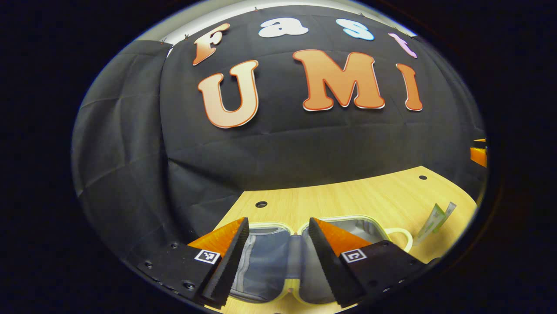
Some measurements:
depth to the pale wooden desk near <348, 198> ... 52cm
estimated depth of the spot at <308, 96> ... 49cm
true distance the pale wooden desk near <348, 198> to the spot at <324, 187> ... 16cm
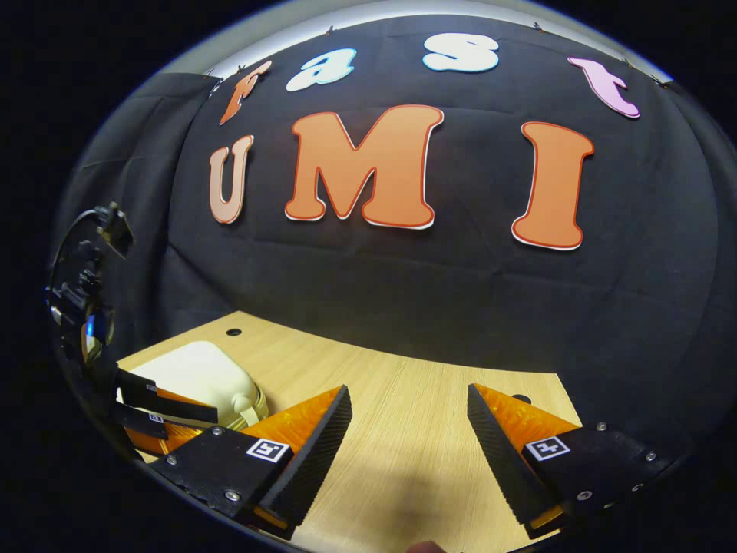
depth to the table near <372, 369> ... 57cm
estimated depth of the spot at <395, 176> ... 45cm
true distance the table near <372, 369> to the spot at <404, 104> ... 69cm
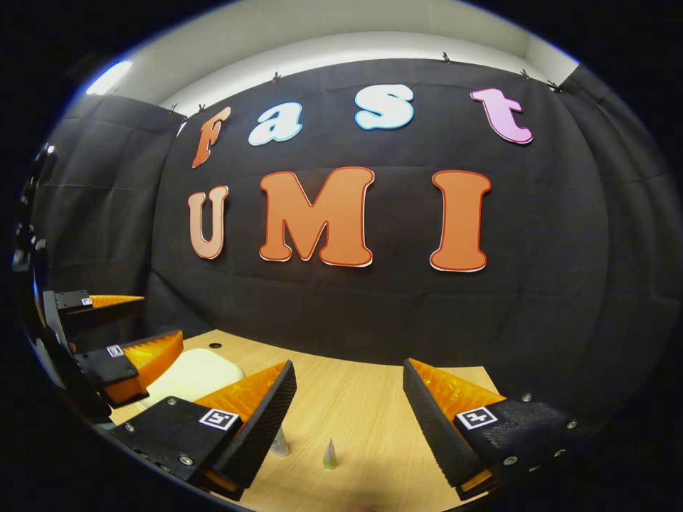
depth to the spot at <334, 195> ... 60cm
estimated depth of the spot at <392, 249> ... 58cm
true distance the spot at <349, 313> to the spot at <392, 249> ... 25cm
